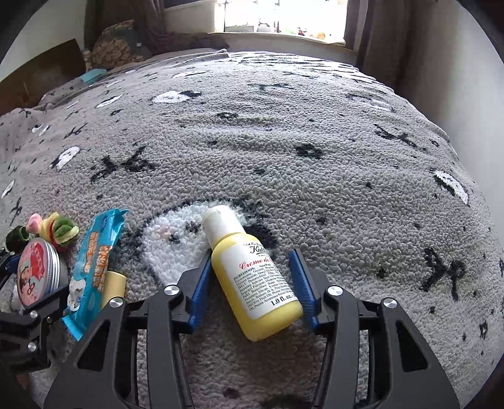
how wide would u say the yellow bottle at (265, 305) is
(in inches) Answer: 1.1
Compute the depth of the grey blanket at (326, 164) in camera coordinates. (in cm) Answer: 17.5
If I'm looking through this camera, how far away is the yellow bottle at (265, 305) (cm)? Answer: 7.5
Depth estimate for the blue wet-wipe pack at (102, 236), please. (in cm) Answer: 10.1
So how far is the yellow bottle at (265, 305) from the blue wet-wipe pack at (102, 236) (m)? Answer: 0.111
